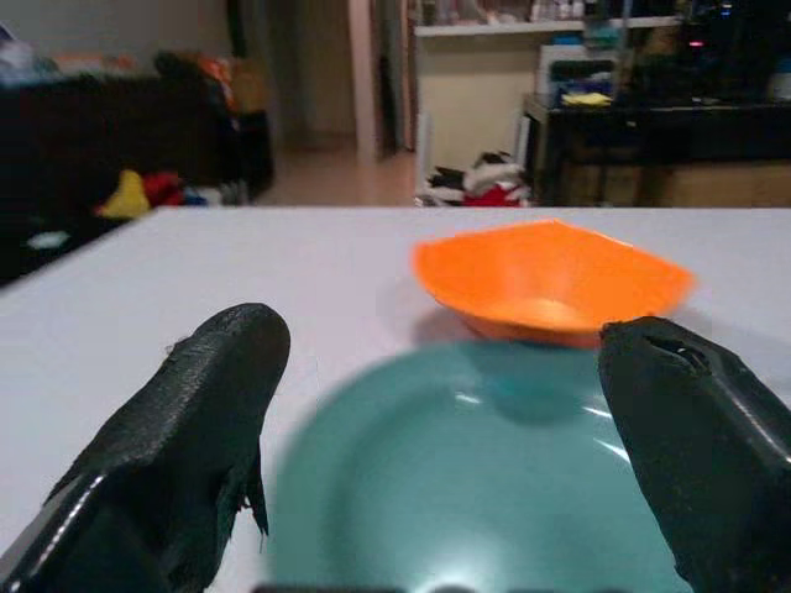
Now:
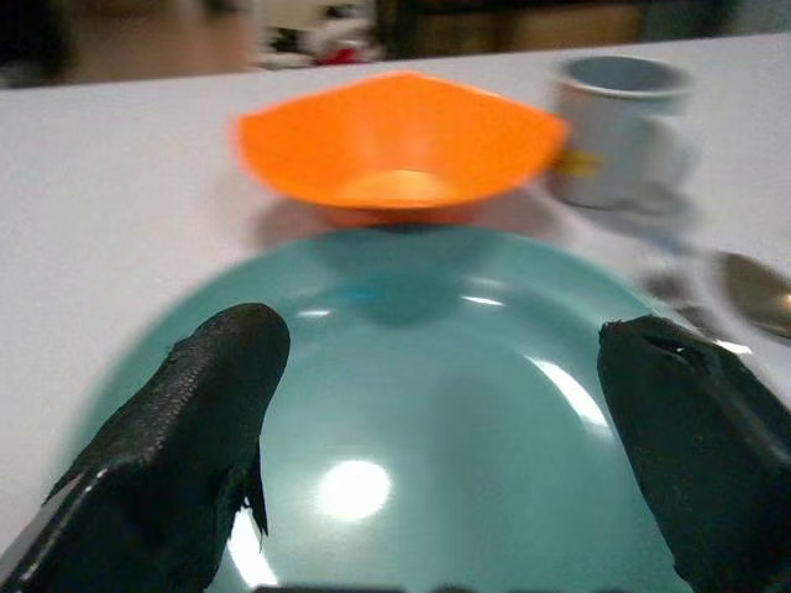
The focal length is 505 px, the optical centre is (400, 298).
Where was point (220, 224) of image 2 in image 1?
[386, 324]
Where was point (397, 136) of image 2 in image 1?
[540, 271]
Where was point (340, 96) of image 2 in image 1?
[496, 235]
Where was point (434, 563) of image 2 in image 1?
out of view
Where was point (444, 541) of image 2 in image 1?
out of view
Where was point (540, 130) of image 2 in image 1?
[672, 278]
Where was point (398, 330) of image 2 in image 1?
[527, 429]
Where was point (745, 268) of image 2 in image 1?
out of view
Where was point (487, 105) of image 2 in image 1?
[624, 253]
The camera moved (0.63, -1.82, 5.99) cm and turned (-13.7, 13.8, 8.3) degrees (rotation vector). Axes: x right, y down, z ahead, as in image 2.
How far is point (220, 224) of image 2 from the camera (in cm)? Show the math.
Same point in image 1: (386, 324)
Lens distortion: small
With the camera's turn undone = (386, 324) rotated by (13.7, -13.8, -8.3) degrees = (255, 212)
Parallax in x = 255 − 220 = 35 px
Pixels from centre = 255 − 400 = -145 px
Depth = (focal length × move right − pixels from centre × move ahead) / parallax = (505 × 0.63 − (-145) × 5.99) / 35 = (318.15 − (-868.55)) / 35 = 1186.7 / 35 = 33.9 cm
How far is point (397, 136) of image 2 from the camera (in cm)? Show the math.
Same point in image 1: (540, 271)
Lens distortion: small
With the camera's turn undone = (540, 271) rotated by (13.7, -13.8, -8.3) degrees = (404, 137)
Parallax in x = 404 − 397 = 7 px, too small to triangulate
Depth by eye ≈ 36.9 cm
